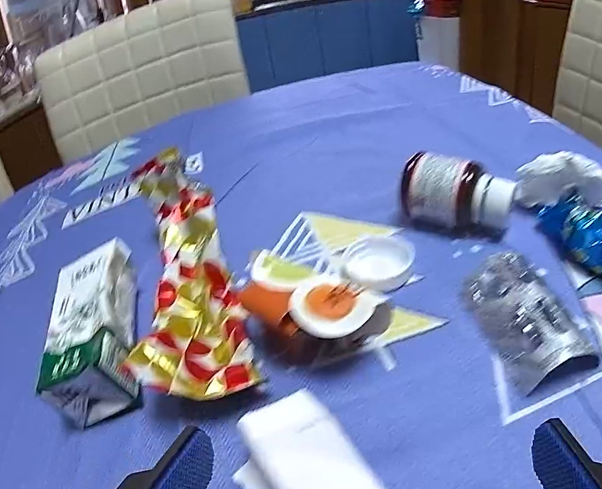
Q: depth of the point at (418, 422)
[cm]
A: 16.0cm
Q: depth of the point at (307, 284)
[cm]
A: 18.7cm
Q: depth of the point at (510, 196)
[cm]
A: 22.4cm
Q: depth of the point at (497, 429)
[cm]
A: 14.8cm
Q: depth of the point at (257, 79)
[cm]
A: 294.8cm
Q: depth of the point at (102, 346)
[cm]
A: 18.1cm
